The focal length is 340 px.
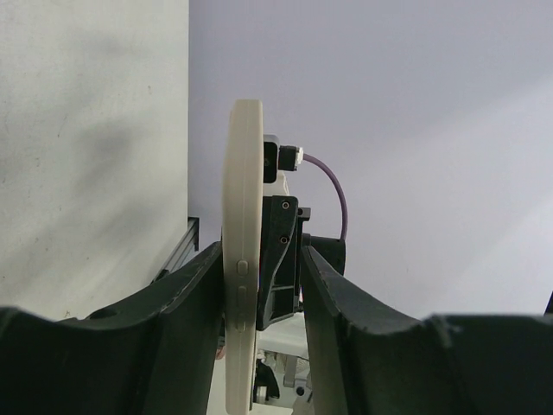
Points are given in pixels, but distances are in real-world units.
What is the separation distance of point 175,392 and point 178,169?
628 millimetres

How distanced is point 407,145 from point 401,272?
13.04 inches

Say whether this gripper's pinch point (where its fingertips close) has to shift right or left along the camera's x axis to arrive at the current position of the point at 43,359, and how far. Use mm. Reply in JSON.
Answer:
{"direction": "left", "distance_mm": 21}

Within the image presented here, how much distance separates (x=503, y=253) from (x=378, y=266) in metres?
0.309

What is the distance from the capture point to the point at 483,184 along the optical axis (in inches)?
30.66

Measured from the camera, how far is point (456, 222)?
817mm

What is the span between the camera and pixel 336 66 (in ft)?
2.239

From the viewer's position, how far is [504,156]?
75.3cm

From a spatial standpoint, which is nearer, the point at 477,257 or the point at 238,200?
the point at 238,200

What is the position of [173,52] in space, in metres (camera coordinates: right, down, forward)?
(-0.170, -0.266, 0.564)

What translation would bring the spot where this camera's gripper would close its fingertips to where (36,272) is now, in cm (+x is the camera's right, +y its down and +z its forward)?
(-20.9, 3.8, 15.3)

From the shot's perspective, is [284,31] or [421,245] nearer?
[284,31]

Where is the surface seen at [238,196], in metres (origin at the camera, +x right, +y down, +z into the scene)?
(-0.011, -0.005, 0.105)

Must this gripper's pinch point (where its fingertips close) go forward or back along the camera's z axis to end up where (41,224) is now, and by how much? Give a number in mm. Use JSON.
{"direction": "forward", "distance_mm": 152}

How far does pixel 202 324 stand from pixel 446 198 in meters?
0.815

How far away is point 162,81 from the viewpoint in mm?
537

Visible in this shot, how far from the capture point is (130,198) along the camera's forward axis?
0.471m

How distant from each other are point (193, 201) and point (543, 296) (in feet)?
3.076

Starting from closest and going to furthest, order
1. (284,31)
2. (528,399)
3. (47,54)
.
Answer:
(528,399) < (47,54) < (284,31)

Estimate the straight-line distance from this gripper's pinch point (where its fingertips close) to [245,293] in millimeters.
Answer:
33

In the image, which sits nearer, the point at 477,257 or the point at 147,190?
the point at 147,190

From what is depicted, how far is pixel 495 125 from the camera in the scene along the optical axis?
72.7cm

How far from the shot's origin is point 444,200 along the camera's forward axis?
0.795 m

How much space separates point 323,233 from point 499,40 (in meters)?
0.536

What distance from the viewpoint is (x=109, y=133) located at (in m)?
0.397

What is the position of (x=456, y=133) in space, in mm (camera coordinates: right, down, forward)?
(397, -170, 735)

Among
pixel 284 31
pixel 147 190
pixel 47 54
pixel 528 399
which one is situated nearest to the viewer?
pixel 528 399
